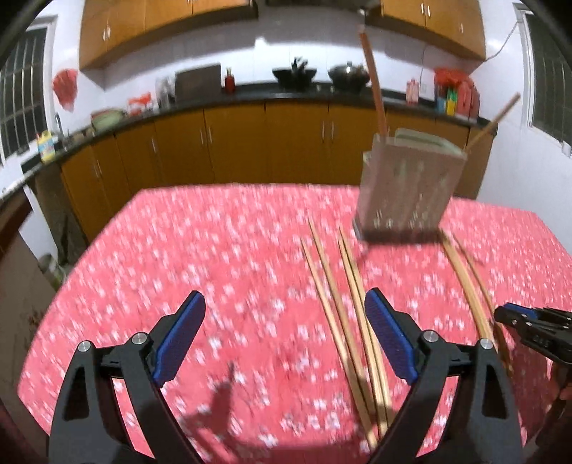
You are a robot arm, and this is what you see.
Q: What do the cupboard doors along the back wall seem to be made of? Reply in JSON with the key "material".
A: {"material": "wood"}
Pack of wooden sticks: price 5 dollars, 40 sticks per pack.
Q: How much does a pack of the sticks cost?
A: A pack of the sticks costs 5 dollars.
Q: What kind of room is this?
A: A kitchen
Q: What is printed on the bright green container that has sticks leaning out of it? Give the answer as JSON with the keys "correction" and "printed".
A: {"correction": "the container is greyish, not bright green", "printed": "no print can be made out"}
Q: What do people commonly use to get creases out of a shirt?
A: A clothes iron
Q: Looking at this photo, what's the depth of the red floral tablecloth at pixel (179, 250), in cm?
A: 27.3 centimeters
